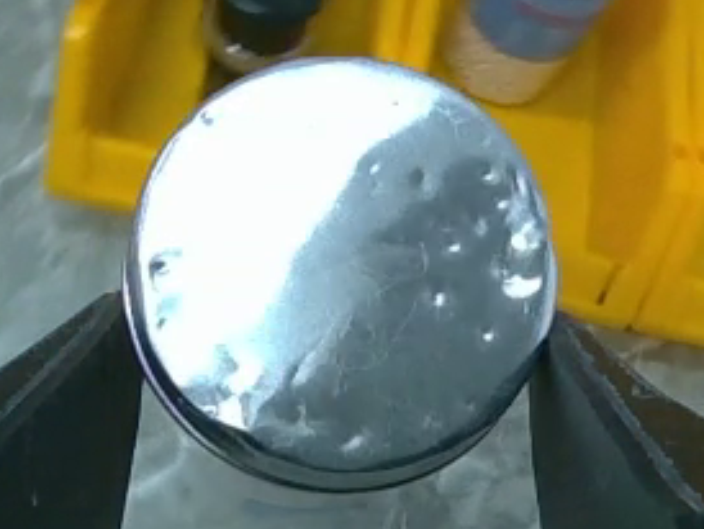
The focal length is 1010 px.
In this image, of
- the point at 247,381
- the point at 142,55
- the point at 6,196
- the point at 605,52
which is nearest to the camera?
the point at 247,381

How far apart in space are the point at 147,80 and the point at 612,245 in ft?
0.697

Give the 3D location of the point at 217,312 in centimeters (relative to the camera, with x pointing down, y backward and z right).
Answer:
(0.6, -12.7, -1.7)

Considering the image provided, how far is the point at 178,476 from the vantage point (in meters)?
0.383

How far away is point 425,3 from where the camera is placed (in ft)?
1.284

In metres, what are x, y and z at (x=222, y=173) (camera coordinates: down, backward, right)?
(-0.012, -0.132, -0.017)

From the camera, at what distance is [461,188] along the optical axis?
13.7 centimetres

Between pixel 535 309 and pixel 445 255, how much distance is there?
1.4 centimetres

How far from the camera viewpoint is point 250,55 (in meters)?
0.365

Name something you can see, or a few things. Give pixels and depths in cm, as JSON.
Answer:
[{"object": "silver-capped jar", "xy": [340, 258], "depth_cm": 13.0}]

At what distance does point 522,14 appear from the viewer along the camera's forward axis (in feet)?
1.350

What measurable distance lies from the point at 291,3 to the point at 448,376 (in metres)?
0.243

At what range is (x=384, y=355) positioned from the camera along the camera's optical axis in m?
0.127

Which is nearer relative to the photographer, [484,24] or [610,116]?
[484,24]

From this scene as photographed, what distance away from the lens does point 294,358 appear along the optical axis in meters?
0.126

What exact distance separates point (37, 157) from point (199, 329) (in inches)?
12.54

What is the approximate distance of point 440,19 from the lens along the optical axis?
0.481 metres

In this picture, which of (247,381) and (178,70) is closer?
(247,381)
